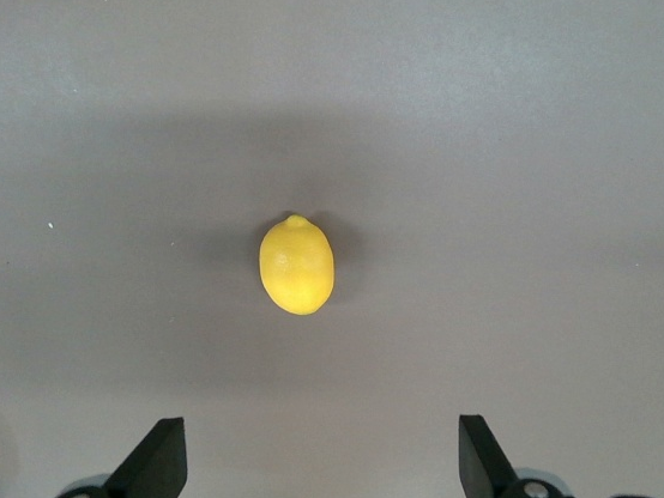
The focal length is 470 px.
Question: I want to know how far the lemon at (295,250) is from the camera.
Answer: 39.4 centimetres

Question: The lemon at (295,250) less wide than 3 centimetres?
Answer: nope

